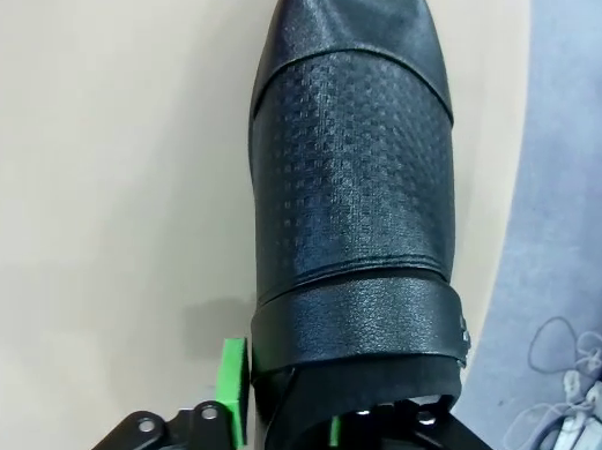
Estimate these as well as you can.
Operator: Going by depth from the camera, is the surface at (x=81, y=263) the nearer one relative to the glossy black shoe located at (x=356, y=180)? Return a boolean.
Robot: false
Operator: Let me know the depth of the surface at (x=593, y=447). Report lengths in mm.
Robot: Close to 1446 mm.
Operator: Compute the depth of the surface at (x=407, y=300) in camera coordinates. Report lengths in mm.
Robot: I'd estimate 110 mm.
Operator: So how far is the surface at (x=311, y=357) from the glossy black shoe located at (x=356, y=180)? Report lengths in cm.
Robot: The distance is about 5.3 cm.
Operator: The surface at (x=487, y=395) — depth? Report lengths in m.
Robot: Approximately 1.369 m.
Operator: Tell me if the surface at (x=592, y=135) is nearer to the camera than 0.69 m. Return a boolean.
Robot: false
